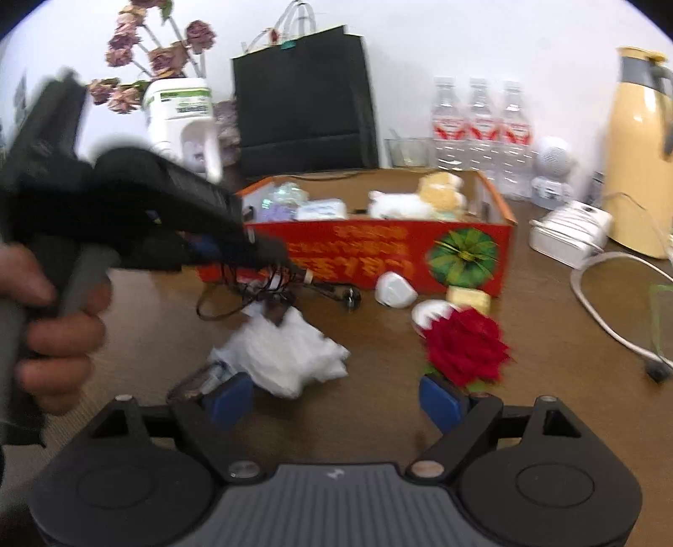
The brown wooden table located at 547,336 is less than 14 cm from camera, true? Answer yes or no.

no

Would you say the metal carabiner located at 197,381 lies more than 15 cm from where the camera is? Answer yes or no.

yes

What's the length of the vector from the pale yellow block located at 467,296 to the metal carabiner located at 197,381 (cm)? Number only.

22.1

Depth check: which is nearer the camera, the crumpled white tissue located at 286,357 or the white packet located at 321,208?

crumpled white tissue

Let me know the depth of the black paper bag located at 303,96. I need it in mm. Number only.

456

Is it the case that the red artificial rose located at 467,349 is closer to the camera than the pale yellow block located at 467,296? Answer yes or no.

yes

